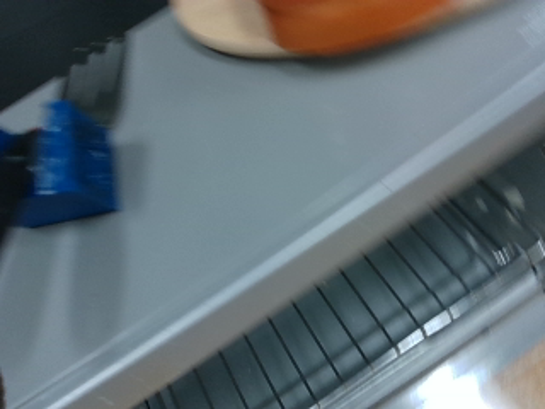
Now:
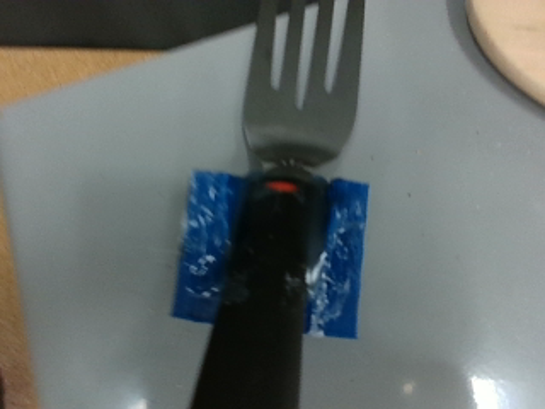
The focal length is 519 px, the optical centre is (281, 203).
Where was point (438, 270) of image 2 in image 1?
[178, 168]
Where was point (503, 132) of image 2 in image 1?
[221, 80]
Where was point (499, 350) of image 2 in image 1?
[218, 201]
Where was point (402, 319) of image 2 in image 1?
[154, 203]
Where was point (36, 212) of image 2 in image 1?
out of view
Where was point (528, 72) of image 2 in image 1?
[218, 36]
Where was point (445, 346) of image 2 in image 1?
[182, 210]
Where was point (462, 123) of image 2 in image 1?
[195, 83]
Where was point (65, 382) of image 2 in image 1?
out of view
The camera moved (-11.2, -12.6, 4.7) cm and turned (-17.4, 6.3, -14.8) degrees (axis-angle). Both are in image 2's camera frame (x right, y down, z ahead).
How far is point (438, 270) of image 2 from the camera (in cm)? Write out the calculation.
In image 1: (178, 168)
Lens distortion: small
Without the rotation = (178, 168) rotated by (17.4, -6.3, 14.8) degrees = (142, -38)
Shift in y = -38 - 270 = -308 px
Pixels from centre = -38 - 203 = -241 px
Depth = (focal length * move down - pixels from centre * move ahead) / shift = (519 * (-12.6) - (-241) * 4.7) / (-308) = (-6539.4 - (-1132.7)) / (-308) = -5406.7 / (-308) = 17.6 cm
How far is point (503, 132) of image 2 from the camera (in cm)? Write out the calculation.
In image 1: (221, 80)
Lens distortion: small
Without the rotation = (221, 80) rotated by (17.4, -6.3, 14.8) degrees = (211, -130)
Shift in x = 211 - 503 = -292 px
Pixels from centre = 211 - 281 = -70 px
Depth = (focal length * move right - pixels from centre * move ahead) / shift = (519 * (-11.2) - (-70) * 4.7) / (-292) = (-5812.8 - (-329)) / (-292) = -5483.8 / (-292) = 18.8 cm
